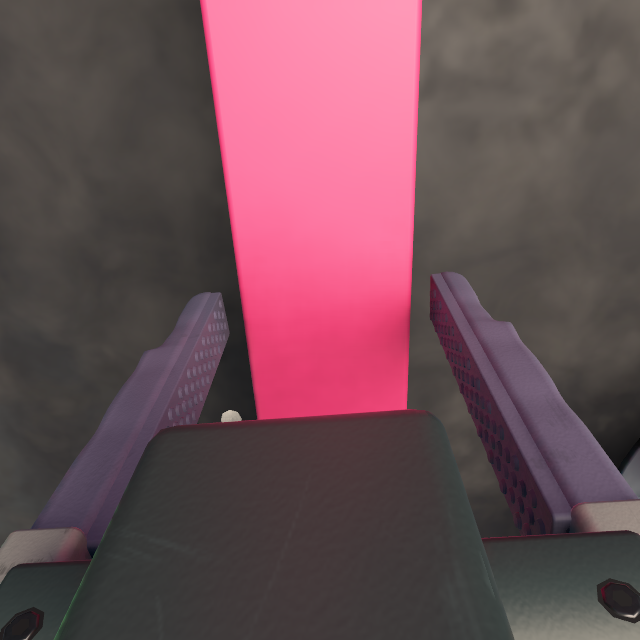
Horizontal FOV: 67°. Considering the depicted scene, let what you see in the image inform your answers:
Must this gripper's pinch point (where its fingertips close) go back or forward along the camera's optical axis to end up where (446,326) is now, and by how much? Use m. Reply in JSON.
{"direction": "back", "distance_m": 0.026}

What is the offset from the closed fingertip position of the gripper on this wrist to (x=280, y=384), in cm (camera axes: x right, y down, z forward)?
(-1.6, 2.8, 0.0)

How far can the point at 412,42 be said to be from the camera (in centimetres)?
12.2

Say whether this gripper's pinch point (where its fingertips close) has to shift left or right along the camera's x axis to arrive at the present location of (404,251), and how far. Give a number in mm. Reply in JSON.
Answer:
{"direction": "right", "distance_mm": 23}

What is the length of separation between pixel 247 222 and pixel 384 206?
1.60 inches

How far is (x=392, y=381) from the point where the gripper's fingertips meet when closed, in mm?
35

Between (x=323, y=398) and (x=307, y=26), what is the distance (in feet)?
0.372

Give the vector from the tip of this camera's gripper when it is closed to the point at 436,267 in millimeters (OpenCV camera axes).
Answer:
(57, -21, 79)

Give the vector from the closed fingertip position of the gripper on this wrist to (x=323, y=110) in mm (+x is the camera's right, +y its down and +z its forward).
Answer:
(-1, -51, -40)

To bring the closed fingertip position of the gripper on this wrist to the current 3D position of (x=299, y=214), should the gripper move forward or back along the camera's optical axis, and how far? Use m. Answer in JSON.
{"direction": "back", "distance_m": 0.027}

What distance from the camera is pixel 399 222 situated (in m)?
0.143

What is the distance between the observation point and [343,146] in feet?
0.437

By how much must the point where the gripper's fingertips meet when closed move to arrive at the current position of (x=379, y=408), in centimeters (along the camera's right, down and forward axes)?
(1.9, 3.7, 0.5)

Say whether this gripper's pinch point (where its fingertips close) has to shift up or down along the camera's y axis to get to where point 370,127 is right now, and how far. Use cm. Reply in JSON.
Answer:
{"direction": "up", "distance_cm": 4.7}

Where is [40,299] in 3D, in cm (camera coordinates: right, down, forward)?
(-14.7, -1.1, 25.3)

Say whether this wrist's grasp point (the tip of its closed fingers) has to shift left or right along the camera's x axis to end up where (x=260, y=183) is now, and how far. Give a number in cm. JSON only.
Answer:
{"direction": "left", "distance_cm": 1.9}

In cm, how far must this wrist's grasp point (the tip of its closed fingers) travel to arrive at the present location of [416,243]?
9.2

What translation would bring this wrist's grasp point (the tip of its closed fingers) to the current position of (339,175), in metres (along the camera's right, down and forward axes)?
(0.003, -0.036, -0.032)

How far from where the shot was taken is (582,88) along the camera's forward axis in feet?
0.690
